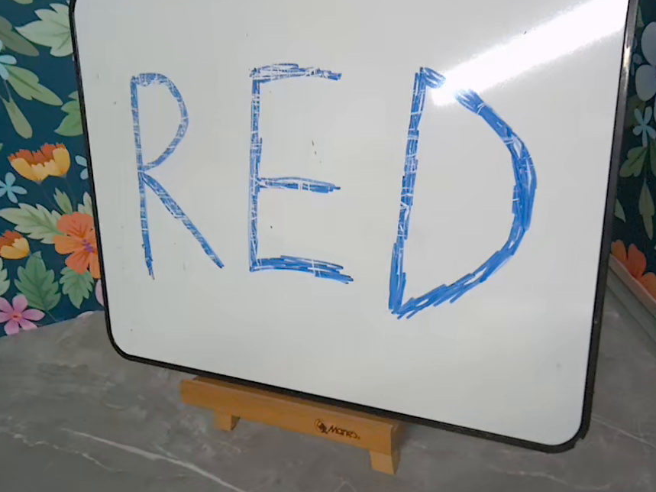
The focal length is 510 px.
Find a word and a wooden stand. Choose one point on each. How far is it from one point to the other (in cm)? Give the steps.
Word: pixel (267, 75), depth ≈ 35.5 cm
Wooden stand: pixel (353, 428), depth ≈ 37.6 cm
Offset across the image ≈ 24.0 cm
Depth offset = 37.6 − 35.5 = 2.1 cm
Total distance = √(offset across the image² + depth offset²) = √(24.0² + 2.1²) = 24.1 cm
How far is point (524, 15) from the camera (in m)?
0.286
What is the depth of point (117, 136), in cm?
41.9
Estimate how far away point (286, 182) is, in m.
0.371
